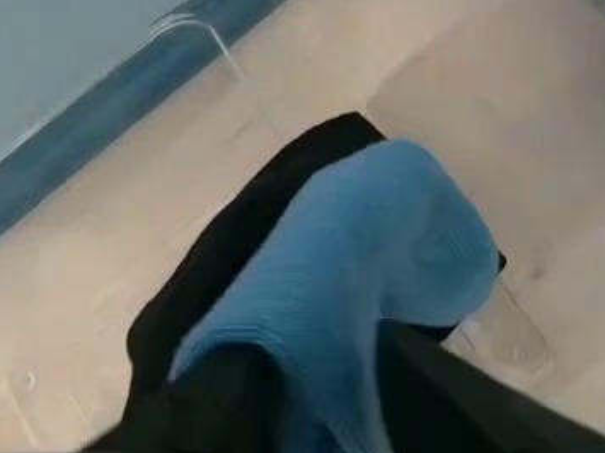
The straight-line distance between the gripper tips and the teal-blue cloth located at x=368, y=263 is 2 cm.
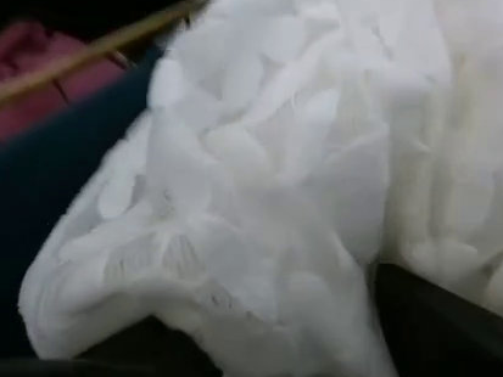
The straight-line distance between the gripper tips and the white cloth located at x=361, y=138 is 4 cm.
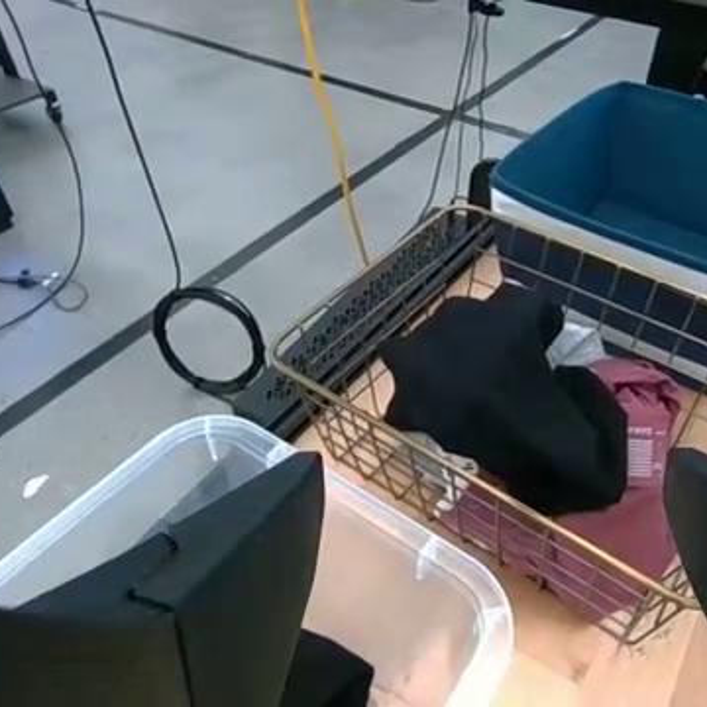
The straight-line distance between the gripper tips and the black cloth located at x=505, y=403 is 24 cm.
